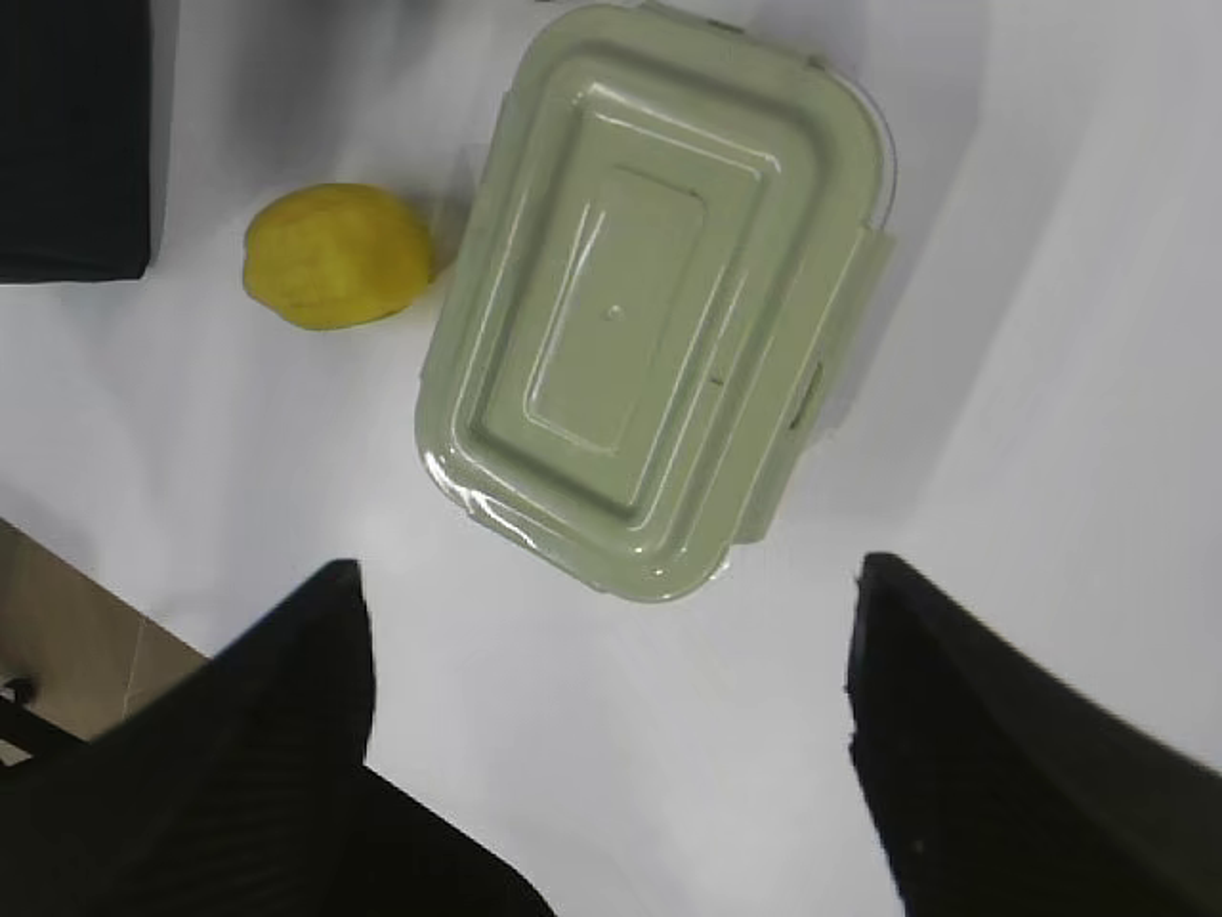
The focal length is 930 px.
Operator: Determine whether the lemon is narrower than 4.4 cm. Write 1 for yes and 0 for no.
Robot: 0
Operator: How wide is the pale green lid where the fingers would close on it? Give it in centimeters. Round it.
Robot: 11
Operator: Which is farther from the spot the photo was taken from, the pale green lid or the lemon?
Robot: lemon
